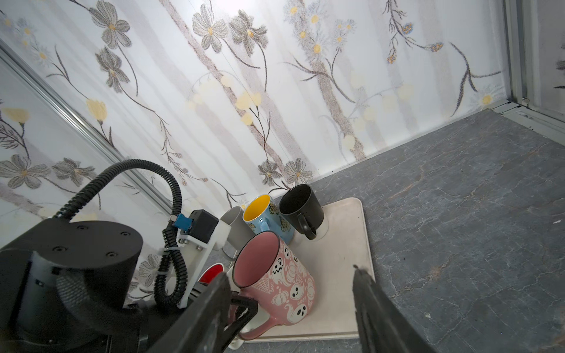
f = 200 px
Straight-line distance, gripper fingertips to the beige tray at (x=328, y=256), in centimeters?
34.4cm
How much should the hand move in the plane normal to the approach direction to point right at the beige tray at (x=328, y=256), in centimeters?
right 8.2cm / down 24.5cm
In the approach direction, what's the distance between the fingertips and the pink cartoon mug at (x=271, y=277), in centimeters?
12.4cm
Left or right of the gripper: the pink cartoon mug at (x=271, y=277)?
left
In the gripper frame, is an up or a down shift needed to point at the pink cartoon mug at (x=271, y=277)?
down
